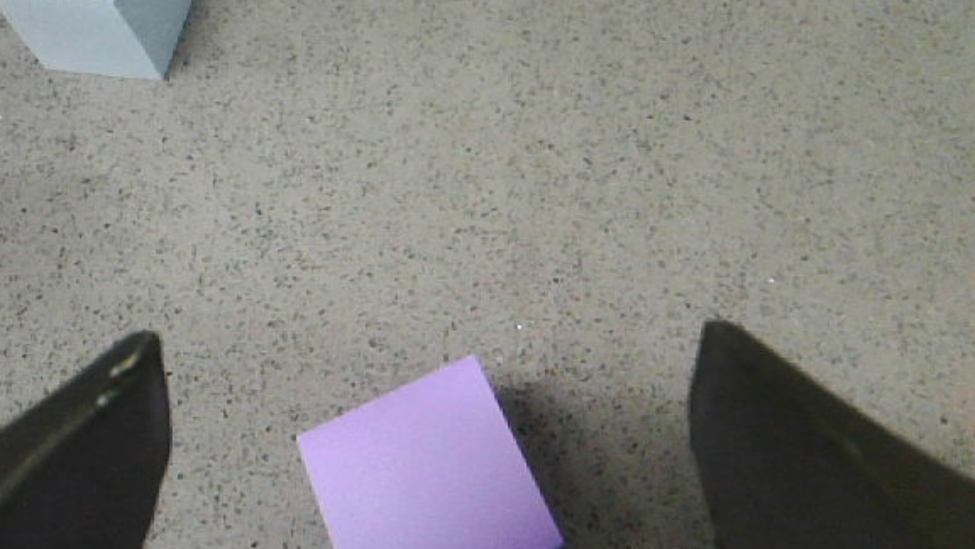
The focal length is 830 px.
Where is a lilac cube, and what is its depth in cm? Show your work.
Pixel: (429, 495)
Edge pixels: (332, 542), (520, 453)
Apparent size = sqrt((520 - 332)^2 + (542 - 453)^2) = 208 px
Actual size: about 6.0 cm
Distance from the camera = focal length * actual size / apparent size = 830 * 6.0 / 208 = 23.9 cm
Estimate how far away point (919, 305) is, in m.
0.325
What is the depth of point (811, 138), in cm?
36.3
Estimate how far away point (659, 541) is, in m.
0.291
